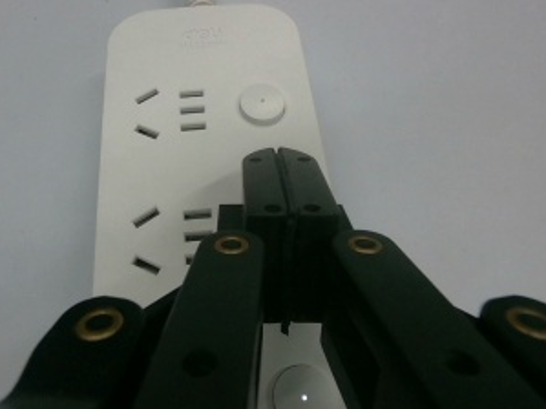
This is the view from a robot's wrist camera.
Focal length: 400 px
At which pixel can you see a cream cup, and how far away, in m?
cream cup not visible
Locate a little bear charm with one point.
little bear charm not visible
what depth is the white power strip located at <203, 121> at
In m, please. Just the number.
0.127
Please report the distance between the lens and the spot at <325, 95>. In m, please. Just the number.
0.171
